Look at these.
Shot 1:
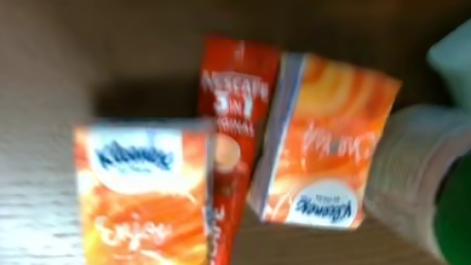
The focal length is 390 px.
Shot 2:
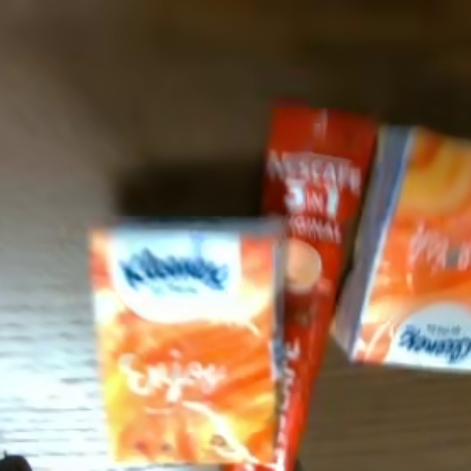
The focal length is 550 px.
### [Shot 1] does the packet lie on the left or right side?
right

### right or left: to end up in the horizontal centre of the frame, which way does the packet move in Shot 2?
left

